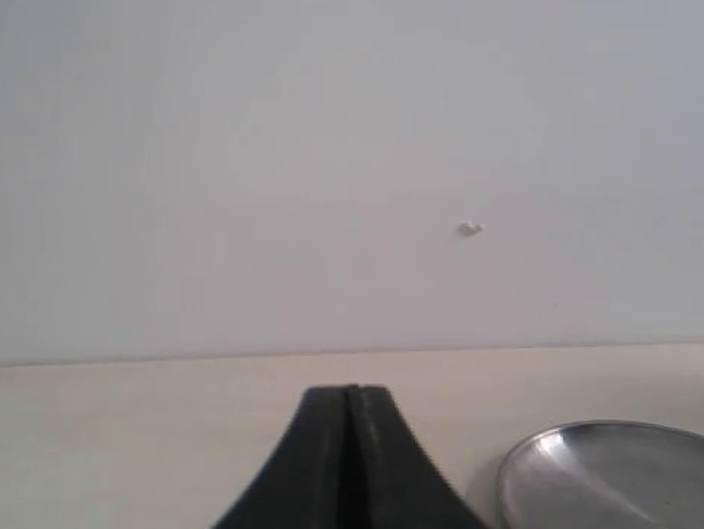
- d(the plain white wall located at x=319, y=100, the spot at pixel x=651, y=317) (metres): 0.388
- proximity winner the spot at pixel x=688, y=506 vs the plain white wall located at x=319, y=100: spot at pixel x=688, y=506
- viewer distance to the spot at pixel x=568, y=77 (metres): 0.635
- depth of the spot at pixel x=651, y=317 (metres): 0.725
